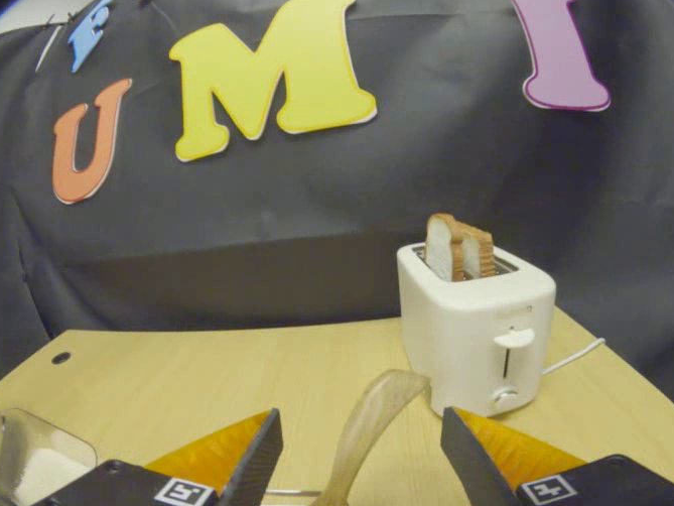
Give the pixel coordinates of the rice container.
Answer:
[39,467]

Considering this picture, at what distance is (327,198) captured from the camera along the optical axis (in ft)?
1.644

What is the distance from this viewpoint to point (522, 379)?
0.259 m

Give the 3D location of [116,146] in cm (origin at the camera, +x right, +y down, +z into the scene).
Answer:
(-47.2, -27.7, 56.4)

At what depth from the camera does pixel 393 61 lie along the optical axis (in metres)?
0.419

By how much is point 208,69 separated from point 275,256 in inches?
16.53

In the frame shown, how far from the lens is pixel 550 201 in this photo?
17.07 inches

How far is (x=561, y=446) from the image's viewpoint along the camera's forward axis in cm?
20.3

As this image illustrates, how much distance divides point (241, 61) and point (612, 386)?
76.4 centimetres

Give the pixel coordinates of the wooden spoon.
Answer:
(368, 435)

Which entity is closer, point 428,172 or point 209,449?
point 209,449

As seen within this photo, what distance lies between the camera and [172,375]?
426 mm

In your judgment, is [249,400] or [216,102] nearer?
[249,400]

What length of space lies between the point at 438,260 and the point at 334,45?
1.337 feet

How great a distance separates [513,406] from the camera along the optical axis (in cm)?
26.6

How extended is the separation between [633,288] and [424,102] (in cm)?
49.7

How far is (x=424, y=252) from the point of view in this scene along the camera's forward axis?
0.420 m

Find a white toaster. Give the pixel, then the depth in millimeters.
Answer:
(478, 324), 252 millimeters

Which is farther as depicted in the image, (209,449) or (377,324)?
(377,324)

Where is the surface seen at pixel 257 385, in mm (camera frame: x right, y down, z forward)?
(-106, 191, 390)
